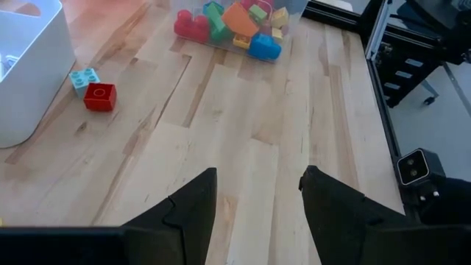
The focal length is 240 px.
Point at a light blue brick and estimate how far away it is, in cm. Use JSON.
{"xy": [84, 77], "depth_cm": 32.6}
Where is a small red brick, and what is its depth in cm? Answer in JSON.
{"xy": [99, 96], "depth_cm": 31.0}
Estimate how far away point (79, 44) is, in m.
0.388
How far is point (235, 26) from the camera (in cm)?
42.4
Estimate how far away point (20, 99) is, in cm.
25.3
